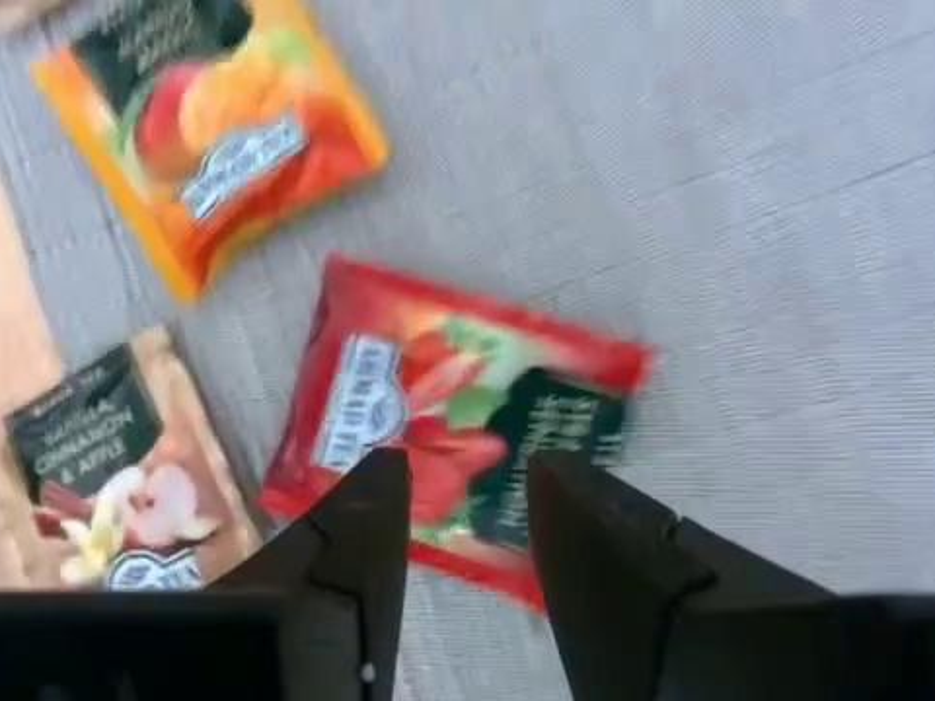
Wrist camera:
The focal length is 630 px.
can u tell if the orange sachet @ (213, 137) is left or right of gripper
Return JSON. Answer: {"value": "left"}
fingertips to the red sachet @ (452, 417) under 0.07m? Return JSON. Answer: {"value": true}
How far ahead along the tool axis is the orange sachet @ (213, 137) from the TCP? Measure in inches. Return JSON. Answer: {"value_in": 2.6}
